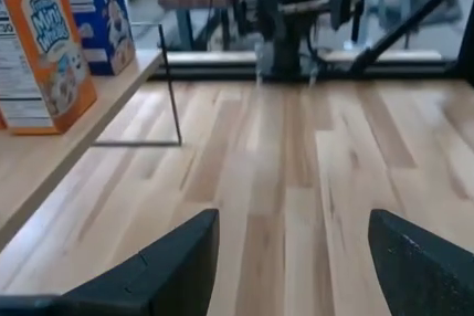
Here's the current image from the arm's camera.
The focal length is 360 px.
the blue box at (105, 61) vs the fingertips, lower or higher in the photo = higher
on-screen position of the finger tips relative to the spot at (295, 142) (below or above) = below
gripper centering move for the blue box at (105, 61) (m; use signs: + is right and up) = (-0.182, 0.029)
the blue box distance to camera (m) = 0.378
